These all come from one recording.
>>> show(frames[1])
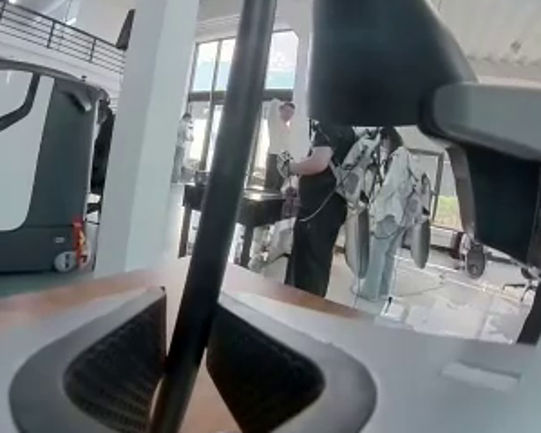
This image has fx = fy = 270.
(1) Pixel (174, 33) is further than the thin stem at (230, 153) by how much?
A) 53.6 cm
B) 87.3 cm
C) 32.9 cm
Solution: B)
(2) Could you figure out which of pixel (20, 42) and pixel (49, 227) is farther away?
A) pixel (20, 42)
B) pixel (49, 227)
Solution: A)
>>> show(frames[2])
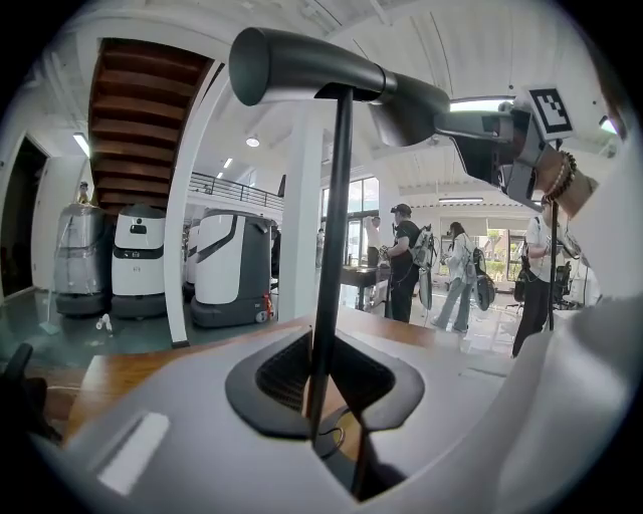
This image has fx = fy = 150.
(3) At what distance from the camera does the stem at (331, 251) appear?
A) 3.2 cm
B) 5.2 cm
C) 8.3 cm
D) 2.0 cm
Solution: C)
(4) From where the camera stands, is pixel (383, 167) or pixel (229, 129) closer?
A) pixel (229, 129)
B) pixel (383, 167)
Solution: B)
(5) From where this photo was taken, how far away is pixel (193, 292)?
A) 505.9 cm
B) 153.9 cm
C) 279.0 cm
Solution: B)
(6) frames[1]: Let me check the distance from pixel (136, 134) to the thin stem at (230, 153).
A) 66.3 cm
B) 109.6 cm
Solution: B)
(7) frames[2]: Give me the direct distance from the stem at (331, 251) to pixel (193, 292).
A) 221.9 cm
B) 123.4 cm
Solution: A)
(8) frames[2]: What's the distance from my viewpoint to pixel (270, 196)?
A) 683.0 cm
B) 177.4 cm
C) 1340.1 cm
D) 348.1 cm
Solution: A)
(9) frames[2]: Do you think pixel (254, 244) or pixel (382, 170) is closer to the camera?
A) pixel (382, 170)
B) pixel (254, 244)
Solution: B)
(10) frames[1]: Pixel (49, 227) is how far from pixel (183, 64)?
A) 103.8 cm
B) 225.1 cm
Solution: A)
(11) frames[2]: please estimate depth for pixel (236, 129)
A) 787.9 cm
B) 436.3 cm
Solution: B)
